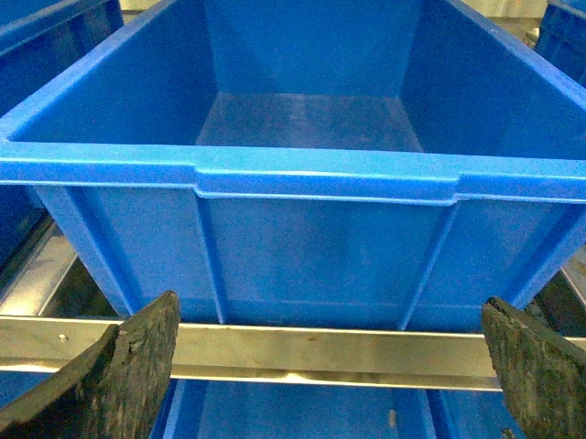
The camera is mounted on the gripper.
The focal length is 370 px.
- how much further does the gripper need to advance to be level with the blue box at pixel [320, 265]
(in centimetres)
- 9.9 centimetres
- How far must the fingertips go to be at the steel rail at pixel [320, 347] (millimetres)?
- 176 millimetres
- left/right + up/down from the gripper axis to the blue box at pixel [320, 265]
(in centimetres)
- Right 0.9 centimetres / down 6.0 centimetres
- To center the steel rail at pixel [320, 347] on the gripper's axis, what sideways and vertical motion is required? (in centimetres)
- Right 1.2 centimetres / down 14.0 centimetres
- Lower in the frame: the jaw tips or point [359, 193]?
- The jaw tips
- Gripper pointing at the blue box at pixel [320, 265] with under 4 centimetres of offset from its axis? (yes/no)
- No
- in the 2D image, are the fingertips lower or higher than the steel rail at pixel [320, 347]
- Higher
